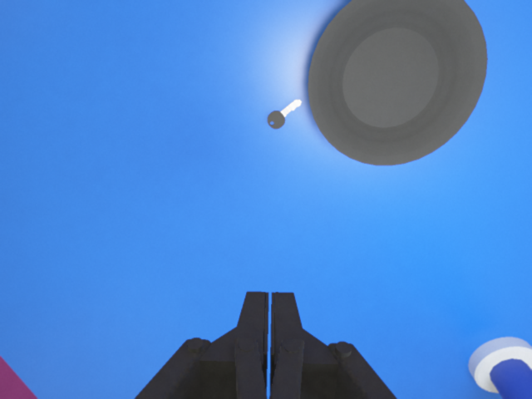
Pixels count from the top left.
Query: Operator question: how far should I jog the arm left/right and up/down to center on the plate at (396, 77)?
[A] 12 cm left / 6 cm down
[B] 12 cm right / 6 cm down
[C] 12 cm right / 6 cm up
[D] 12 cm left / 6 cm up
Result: [C] 12 cm right / 6 cm up
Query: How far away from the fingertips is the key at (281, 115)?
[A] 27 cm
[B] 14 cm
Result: [A] 27 cm
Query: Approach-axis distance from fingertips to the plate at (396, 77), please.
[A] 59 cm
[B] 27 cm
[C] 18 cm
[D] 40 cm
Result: [B] 27 cm
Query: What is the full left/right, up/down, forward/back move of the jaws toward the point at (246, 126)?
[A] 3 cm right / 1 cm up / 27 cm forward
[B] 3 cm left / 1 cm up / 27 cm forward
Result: [B] 3 cm left / 1 cm up / 27 cm forward
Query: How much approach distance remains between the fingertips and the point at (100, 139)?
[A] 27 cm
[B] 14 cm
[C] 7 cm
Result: [A] 27 cm
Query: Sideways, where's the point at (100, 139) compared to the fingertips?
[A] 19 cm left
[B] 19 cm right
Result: [A] 19 cm left
